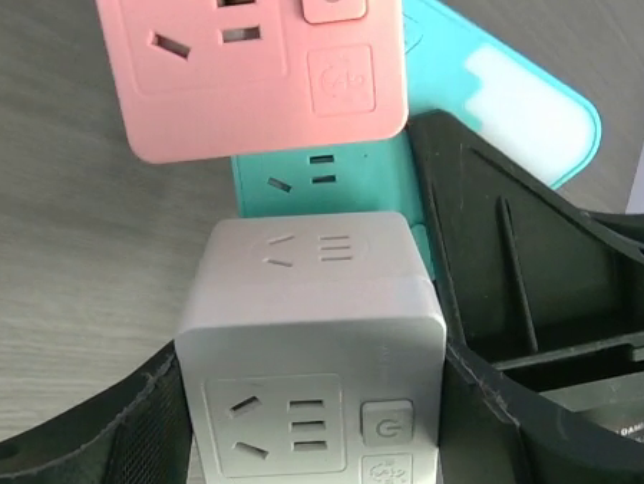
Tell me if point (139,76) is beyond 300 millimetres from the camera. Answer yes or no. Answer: No
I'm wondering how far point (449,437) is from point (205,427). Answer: roughly 57 millimetres
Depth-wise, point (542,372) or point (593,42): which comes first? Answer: Point (542,372) is closer to the camera.
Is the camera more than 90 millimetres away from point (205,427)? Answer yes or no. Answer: Yes
